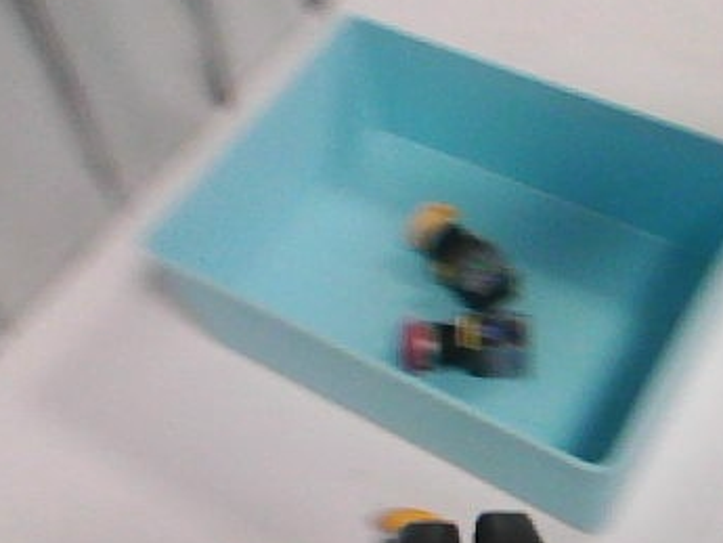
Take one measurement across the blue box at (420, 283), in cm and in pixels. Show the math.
Real size ≈ 24.3 cm
Edge pixels: (359, 412), (521, 74)
Size in the image = √((521 - 359)² + (412 - 74)²) = 375 px
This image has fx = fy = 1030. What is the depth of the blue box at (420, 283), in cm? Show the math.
Distance = focal length · real size / size in the image = 1030 · 24.3 / 375 = 66.7 cm
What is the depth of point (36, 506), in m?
0.635
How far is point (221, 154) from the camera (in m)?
0.625
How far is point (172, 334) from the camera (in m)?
0.695
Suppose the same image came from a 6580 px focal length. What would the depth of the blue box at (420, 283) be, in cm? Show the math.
Distance = focal length · real size / size in the image = 6580 · 24.3 / 375 = 426.4 cm
